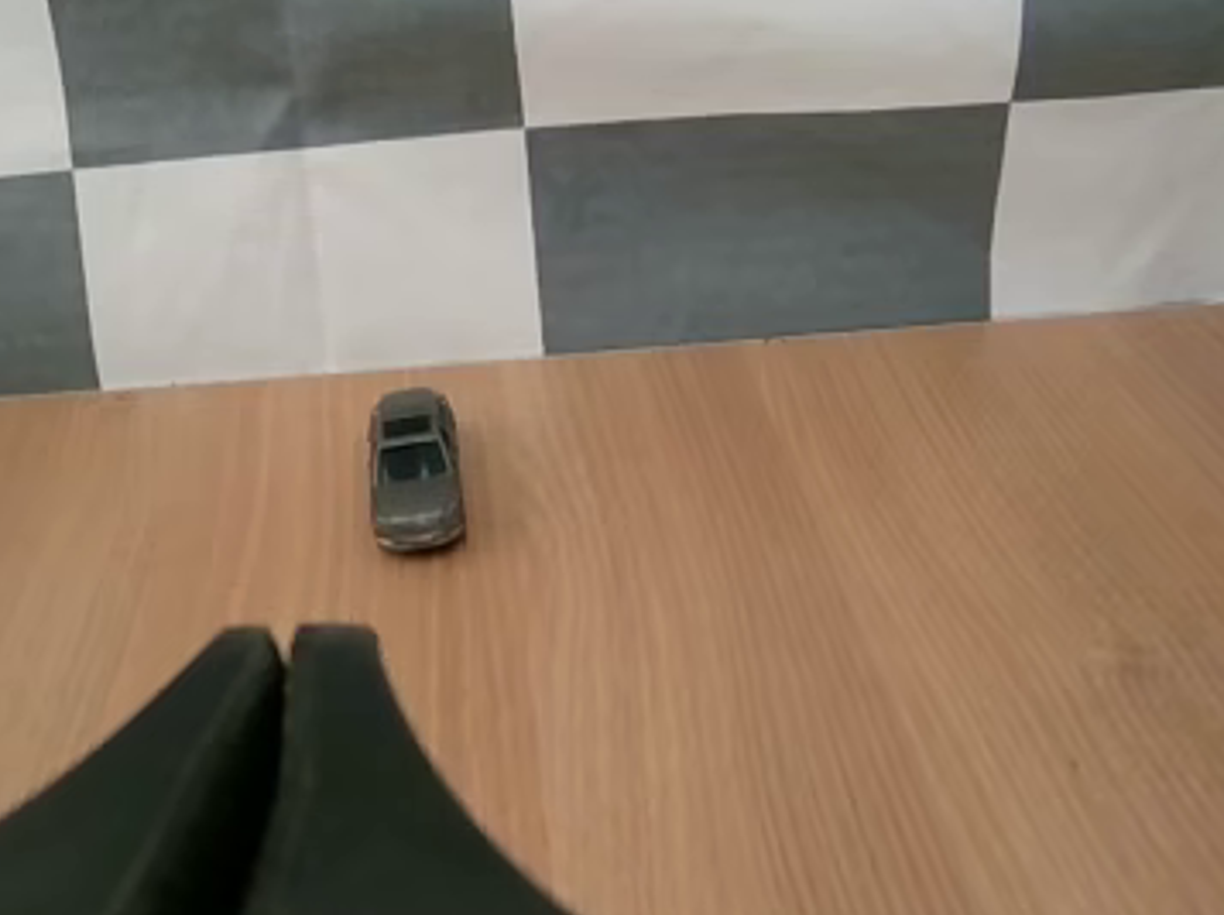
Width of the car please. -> roughly 2.4 centimeters
